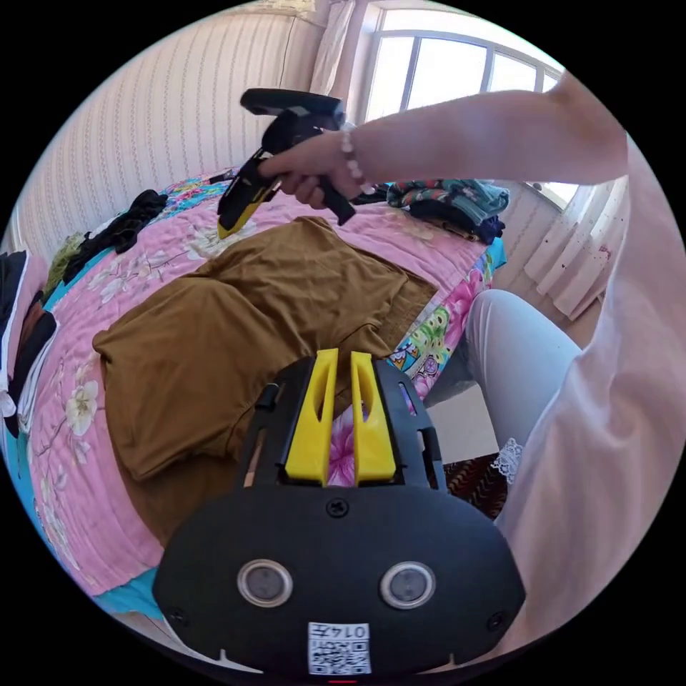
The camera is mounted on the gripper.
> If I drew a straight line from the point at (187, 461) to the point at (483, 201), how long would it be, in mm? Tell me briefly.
Close to 746mm.
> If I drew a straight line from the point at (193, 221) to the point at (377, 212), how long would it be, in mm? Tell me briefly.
Close to 511mm.
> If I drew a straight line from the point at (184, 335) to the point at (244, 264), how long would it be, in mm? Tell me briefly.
Close to 132mm.
